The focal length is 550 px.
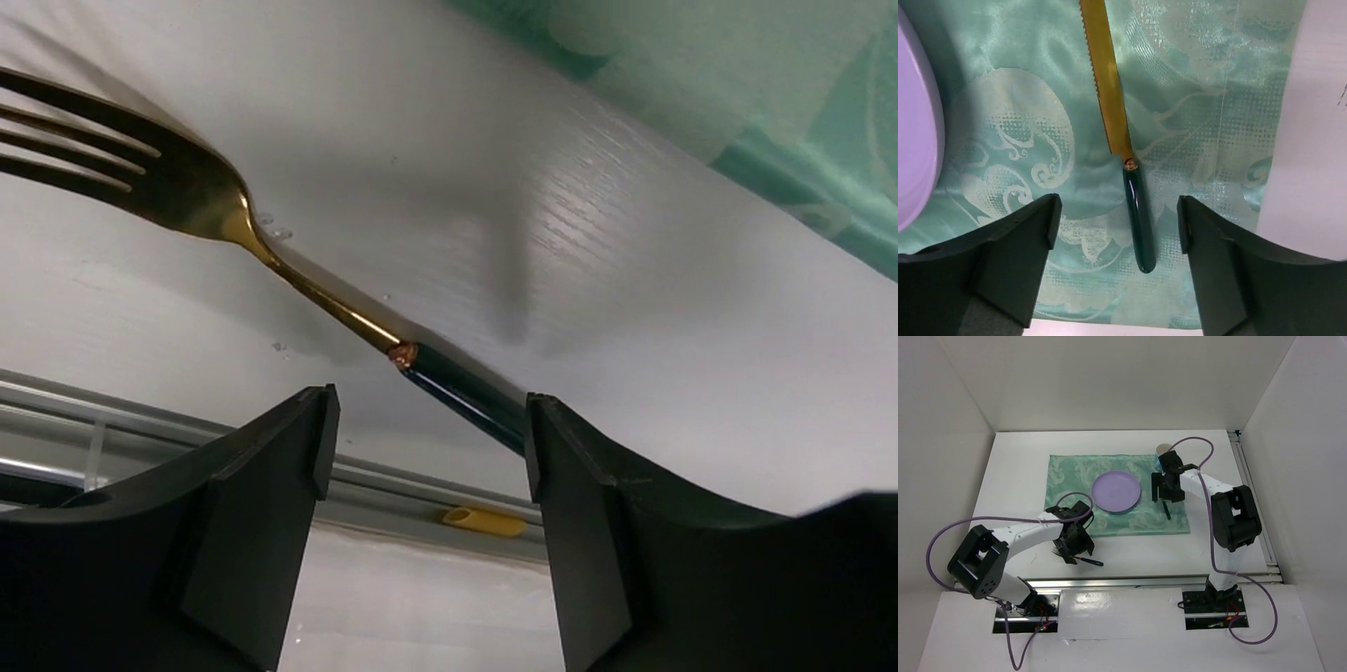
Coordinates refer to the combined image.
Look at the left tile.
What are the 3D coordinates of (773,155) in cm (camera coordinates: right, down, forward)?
(6.9, -4.0, 11.6)

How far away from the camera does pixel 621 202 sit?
12.4 cm

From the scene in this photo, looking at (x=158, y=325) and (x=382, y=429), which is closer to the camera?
(x=158, y=325)

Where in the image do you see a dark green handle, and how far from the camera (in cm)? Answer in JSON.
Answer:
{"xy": [466, 398], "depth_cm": 16.3}

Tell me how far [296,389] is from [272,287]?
0.042 meters

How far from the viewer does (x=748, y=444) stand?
209 mm

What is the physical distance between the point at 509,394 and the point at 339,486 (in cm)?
8.4

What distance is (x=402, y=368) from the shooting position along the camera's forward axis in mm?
152

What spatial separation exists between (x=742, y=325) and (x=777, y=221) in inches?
1.45

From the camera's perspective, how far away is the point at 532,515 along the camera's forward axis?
25.4 centimetres

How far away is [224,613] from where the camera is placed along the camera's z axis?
0.084 metres

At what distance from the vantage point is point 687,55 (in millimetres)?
101

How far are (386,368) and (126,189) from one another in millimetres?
80

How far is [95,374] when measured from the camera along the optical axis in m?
0.157

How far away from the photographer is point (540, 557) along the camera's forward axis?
27.6cm

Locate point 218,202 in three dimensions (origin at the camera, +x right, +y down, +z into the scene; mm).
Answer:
(-49, -30, 117)

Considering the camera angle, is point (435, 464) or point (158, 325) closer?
point (158, 325)

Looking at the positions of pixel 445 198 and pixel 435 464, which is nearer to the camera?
pixel 445 198
